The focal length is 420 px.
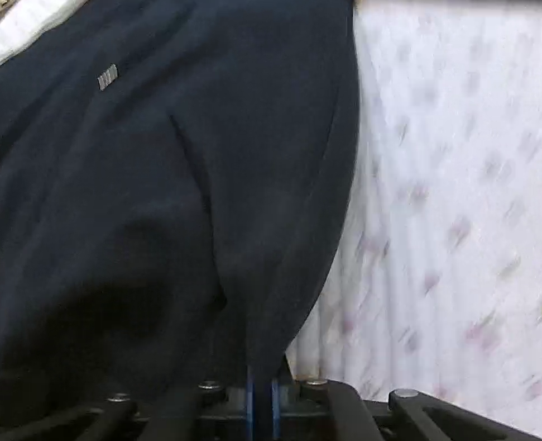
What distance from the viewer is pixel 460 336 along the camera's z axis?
0.173 m

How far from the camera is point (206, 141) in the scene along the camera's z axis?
0.881ft

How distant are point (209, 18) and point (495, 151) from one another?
28.5 cm

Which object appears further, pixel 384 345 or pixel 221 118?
pixel 221 118

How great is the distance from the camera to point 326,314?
19.9 centimetres

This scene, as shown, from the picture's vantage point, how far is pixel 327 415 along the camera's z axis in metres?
0.085

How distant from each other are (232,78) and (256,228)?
0.467 ft

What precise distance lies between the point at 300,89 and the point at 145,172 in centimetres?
12.0

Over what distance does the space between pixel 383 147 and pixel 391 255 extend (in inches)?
2.84

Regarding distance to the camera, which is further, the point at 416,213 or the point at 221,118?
the point at 221,118

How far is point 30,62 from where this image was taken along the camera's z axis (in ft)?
1.459

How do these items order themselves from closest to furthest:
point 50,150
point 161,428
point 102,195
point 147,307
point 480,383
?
1. point 161,428
2. point 480,383
3. point 147,307
4. point 102,195
5. point 50,150

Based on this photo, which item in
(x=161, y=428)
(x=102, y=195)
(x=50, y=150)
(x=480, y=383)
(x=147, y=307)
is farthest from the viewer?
(x=50, y=150)

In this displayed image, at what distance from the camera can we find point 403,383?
17.1cm

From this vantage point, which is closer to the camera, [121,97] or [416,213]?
[416,213]

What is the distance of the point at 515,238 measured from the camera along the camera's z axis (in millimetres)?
188

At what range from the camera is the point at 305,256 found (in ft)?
0.637

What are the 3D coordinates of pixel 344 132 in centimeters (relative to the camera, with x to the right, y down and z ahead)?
(4.4, -5.4, 24.4)

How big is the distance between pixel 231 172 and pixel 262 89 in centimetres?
7.8

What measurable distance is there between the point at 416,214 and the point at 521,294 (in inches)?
2.77

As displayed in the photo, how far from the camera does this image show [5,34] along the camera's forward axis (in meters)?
0.680

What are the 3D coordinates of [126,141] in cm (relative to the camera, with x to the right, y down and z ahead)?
(-10.9, -6.2, 29.9)

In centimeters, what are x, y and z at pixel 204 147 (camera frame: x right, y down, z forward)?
(-4.3, -4.8, 26.5)
